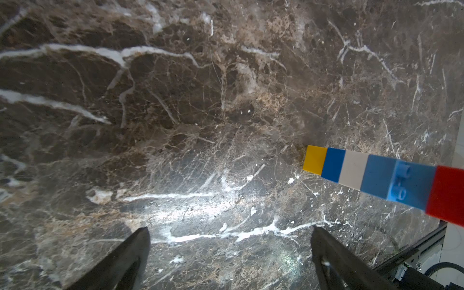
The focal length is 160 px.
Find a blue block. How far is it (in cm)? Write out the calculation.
Position in the image: (336, 154)
Edges: (329, 180), (336, 149)
Size in the image = sqrt((336 - 329)^2 + (180 - 149)^2) = 32 px
Actual size: about 3.1 cm
Distance from the camera = focal length * actual size / size in the image = 160 * 3.1 / 32 = 15.5 cm
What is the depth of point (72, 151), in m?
0.12
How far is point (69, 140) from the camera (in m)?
0.12
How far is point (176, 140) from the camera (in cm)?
14.7
